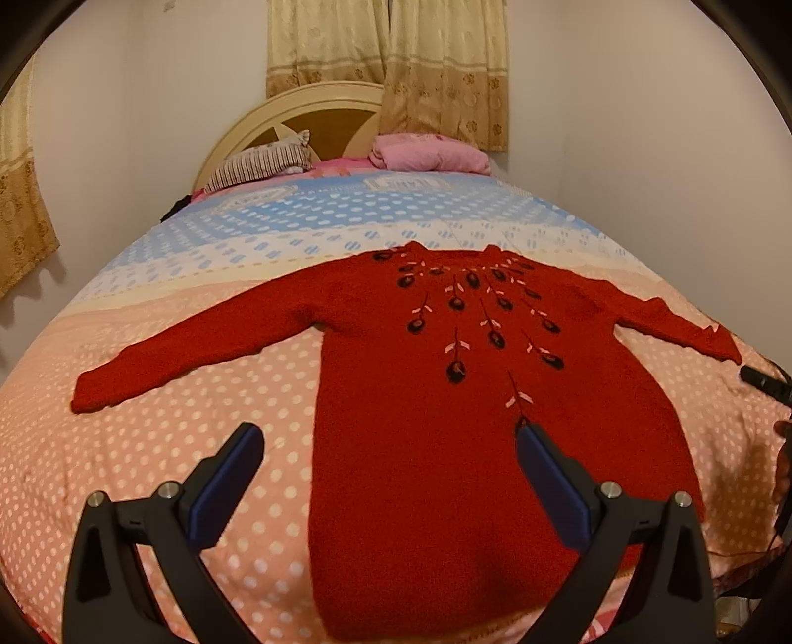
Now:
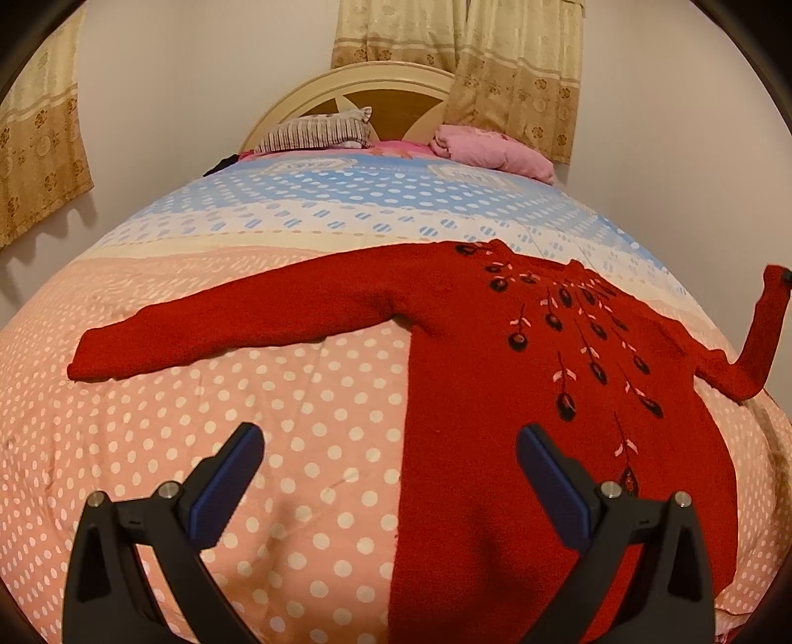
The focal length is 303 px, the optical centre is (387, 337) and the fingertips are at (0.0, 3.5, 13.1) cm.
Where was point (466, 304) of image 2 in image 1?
[373, 303]
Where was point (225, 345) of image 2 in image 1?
[190, 366]
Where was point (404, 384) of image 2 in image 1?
[317, 373]
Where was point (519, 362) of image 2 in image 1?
[414, 342]
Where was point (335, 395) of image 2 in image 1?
[268, 388]
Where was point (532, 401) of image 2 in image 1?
[424, 371]
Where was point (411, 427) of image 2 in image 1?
[322, 406]
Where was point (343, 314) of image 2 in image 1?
[276, 328]
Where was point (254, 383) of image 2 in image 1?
[211, 390]
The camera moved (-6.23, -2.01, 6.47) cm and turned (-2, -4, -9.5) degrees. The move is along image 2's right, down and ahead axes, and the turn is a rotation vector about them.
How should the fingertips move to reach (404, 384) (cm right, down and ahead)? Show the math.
In image 1: (317, 373)
Lens distortion: small
Without the rotation = (317, 373) rotated by (2, 4, 9.5) degrees = (335, 352)
Shift in x = 335 - 404 = -69 px
Pixels from centre = 335 - 387 = -52 px
Depth = (focal length · move right - pixels from centre · move ahead) / shift = (303 · (-6.23) - (-52) · 6.47) / (-69) = (-1887.69 - (-336.44)) / (-69) = -1551.25 / (-69) = 22.5 cm
Right of the camera = (x - centre x) · depth / focal length = (404 - 387) · 22.5 / 303 = 1.3 cm
Down from the camera = (y - centre y) · depth / focal length = (384 - 337) · 22.5 / 303 = 3.5 cm
Offset = (right, down, depth) - fingertips = (1.3, 3.5, 22.5) - (0.0, 3.5, 13.1) = (1.3, 0.0, 9.4) cm
Between the fingers? no
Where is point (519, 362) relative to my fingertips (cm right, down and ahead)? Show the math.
In image 1: (414, 342)
Lens distortion: too large to triangulate
Depth ≈ 23.7 cm
Right of the camera ≈ 11.1 cm
Down from the camera ≈ 2.1 cm
Offset = (right, down, depth) - fingertips = (11.1, 2.1, 23.7) - (0.0, 3.5, 13.1) = (11.1, -1.4, 10.6) cm
Between the fingers? no
